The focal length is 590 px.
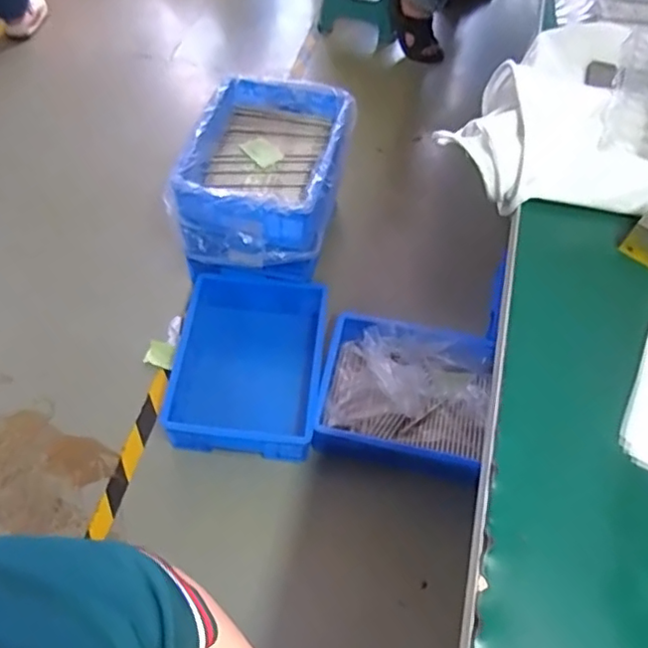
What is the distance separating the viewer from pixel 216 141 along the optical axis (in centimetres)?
137.3

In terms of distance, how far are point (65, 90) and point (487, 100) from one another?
60.08 inches

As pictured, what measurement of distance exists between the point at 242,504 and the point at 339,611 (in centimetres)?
28.0

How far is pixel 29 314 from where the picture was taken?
1.35 metres

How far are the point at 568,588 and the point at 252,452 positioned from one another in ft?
2.80

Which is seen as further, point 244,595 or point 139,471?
point 139,471

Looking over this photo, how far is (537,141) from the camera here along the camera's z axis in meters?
0.61

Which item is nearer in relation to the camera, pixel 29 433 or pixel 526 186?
pixel 526 186

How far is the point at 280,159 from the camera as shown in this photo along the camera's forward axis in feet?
4.54

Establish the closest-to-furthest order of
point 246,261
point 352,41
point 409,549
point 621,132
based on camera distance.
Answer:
point 621,132
point 409,549
point 246,261
point 352,41

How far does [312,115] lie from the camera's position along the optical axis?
141.5cm

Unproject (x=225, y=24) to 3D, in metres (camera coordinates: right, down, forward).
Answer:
(-0.354, -1.039, 2.190)

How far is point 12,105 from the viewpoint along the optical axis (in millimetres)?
1739

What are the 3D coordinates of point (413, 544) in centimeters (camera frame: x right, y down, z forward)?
(17.4, 42.9, 112.6)

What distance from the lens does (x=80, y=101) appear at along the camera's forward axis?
5.895ft

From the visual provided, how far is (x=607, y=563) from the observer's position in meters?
0.42

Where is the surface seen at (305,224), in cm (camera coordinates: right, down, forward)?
(-4.2, -20.4, 126.9)

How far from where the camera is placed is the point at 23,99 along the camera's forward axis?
1.74m

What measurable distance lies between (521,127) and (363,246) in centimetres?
141.4

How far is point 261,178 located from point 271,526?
0.76 meters

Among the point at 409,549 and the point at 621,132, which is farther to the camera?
the point at 409,549

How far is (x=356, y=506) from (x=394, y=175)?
1150mm

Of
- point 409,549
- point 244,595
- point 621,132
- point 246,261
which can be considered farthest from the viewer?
point 246,261
